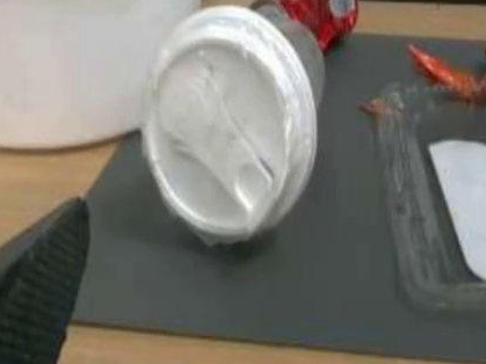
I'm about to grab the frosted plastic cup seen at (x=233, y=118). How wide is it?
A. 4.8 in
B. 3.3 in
B
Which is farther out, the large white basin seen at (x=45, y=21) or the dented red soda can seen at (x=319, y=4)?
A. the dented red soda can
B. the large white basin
A
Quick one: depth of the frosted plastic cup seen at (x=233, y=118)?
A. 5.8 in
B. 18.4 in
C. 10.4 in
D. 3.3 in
C
